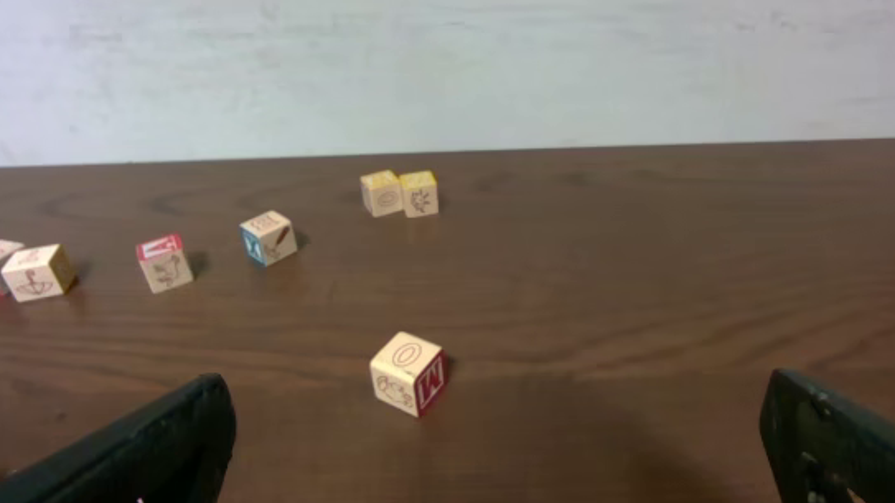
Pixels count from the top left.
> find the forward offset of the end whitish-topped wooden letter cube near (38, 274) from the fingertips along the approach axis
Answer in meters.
0.261 m.
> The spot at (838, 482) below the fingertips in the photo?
Yes.
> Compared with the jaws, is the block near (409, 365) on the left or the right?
Left.
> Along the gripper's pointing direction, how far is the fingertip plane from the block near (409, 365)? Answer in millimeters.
160 mm.
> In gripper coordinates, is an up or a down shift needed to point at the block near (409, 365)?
Down.
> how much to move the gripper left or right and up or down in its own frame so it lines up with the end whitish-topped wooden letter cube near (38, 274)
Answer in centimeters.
Left 32.8 cm / down 12.4 cm.
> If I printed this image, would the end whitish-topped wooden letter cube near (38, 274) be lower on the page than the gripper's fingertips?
No.
